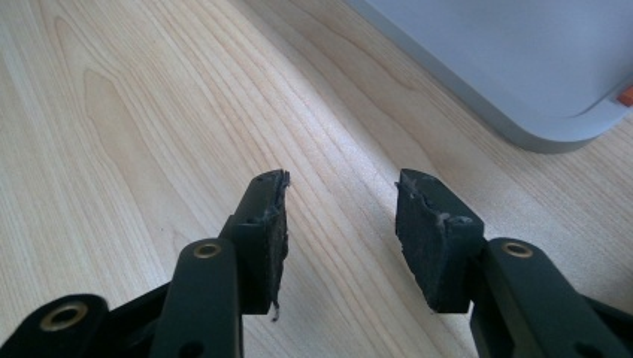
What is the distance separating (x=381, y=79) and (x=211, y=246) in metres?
0.115

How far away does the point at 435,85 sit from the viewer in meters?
0.145

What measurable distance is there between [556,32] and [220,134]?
15.4cm

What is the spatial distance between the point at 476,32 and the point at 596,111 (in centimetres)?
5.5

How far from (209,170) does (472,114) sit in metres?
0.123

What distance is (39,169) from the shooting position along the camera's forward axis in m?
0.188

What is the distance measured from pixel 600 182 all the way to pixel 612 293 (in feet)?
0.128

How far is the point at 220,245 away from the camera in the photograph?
71mm

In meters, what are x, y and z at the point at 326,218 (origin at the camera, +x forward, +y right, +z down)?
(0.139, 0.004, 0.017)

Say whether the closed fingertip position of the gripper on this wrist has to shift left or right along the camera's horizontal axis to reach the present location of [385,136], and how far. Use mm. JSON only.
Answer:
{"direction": "right", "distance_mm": 22}

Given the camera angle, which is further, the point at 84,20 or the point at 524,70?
the point at 84,20

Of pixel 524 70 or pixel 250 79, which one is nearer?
pixel 524 70

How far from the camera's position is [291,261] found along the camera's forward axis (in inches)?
5.42

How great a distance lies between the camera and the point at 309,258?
136mm

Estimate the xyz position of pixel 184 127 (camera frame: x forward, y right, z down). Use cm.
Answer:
(17.0, -6.9, -2.7)

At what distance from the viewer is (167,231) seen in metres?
0.156

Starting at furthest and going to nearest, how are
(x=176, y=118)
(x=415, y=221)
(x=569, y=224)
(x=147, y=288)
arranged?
1. (x=176, y=118)
2. (x=147, y=288)
3. (x=569, y=224)
4. (x=415, y=221)

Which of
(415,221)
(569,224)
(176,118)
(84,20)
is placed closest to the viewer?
(415,221)

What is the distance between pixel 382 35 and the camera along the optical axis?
0.519 feet

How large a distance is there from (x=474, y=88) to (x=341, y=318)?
0.105 m

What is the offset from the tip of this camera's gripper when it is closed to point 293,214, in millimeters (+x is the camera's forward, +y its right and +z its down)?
(31, -19, 9)

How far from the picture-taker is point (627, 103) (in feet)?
0.372

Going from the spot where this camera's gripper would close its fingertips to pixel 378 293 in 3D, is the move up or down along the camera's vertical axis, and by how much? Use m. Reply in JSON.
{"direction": "down", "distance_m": 0.038}

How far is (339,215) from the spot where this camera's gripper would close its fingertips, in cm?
2.8

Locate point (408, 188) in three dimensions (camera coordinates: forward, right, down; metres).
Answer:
(0.091, 0.026, 0.003)

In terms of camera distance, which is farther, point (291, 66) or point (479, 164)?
point (291, 66)

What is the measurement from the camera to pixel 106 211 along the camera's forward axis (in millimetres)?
168
